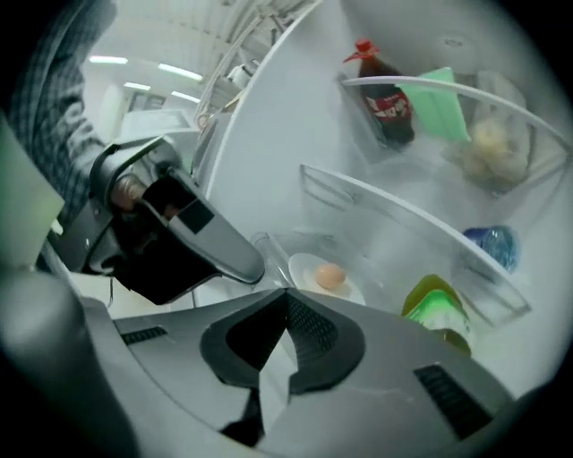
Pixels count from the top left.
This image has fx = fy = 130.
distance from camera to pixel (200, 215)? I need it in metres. I'd say 0.08 metres.
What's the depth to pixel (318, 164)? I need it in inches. Depth: 11 inches.
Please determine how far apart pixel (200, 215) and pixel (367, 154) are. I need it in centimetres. About 46 centimetres apart.
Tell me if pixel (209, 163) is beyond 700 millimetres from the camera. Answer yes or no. No
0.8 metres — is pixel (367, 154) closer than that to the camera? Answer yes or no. Yes
